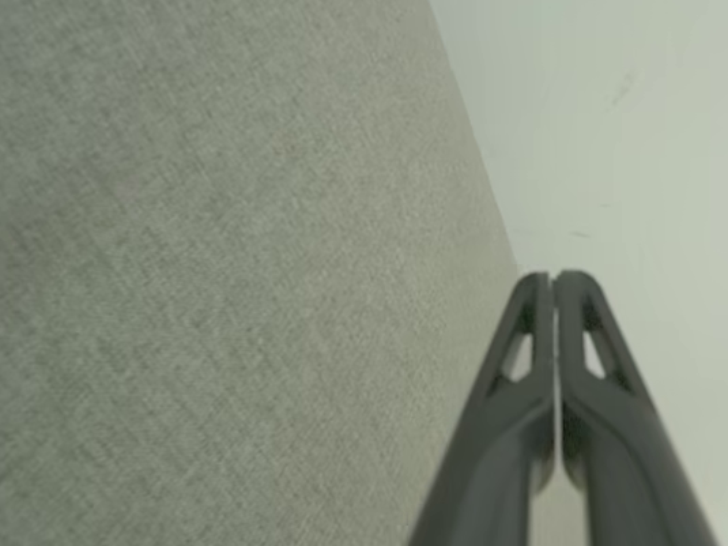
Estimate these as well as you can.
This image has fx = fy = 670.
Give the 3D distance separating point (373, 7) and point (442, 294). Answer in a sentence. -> The estimated distance from point (442, 294) to point (373, 7) is 12.5 centimeters.
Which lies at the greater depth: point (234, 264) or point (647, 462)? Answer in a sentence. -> When point (234, 264) and point (647, 462) are compared by camera distance, the farther is point (234, 264).
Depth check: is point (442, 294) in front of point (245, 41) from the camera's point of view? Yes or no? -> No.
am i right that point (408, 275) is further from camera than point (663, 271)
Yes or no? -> No.
